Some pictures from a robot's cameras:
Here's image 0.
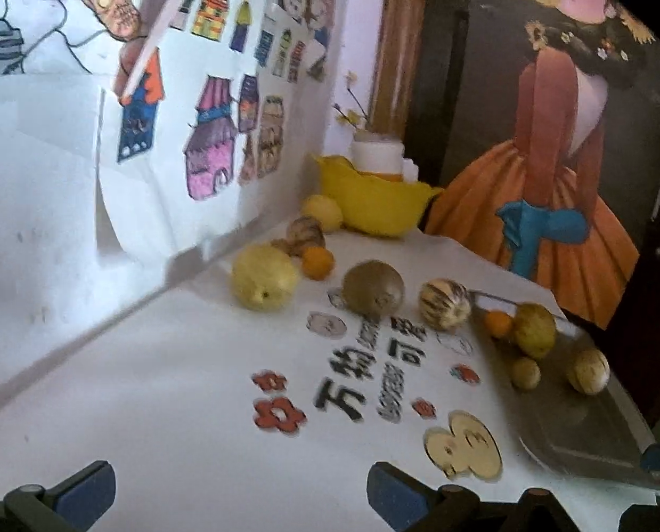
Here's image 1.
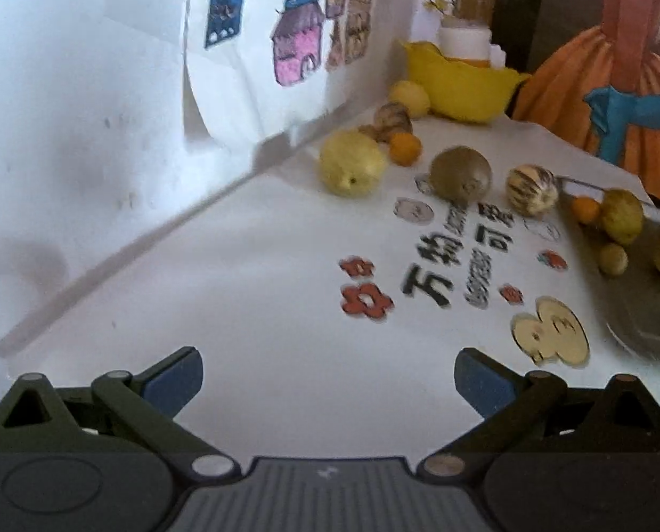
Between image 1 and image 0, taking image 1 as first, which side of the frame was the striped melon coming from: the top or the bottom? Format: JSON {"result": "the top"}
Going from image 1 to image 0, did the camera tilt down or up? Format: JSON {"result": "up"}
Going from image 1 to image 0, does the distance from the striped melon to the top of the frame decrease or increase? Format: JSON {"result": "increase"}
